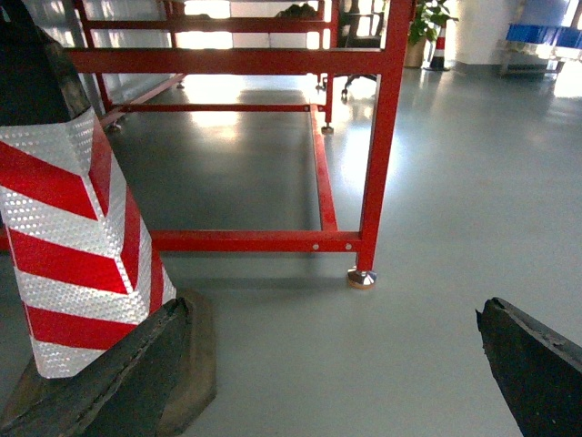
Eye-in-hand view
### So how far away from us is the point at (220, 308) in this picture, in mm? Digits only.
899

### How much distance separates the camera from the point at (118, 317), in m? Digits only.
0.594

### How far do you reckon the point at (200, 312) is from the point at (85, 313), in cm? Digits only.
30.4

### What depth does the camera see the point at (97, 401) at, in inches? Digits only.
2.5

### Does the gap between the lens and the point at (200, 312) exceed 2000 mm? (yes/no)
no

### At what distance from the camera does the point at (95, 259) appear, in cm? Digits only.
54.8

